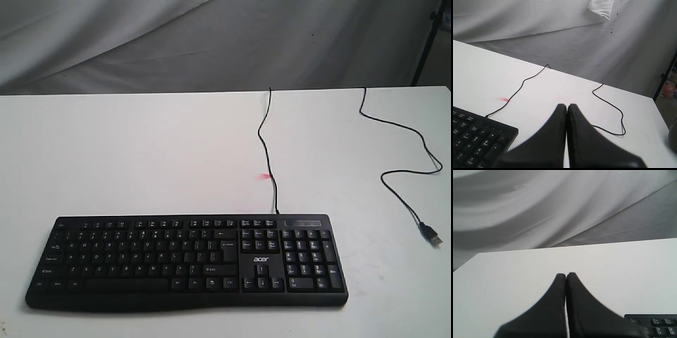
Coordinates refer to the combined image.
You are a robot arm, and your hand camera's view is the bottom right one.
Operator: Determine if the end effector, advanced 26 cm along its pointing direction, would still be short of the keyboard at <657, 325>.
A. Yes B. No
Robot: B
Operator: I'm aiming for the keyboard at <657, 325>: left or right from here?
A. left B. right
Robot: B
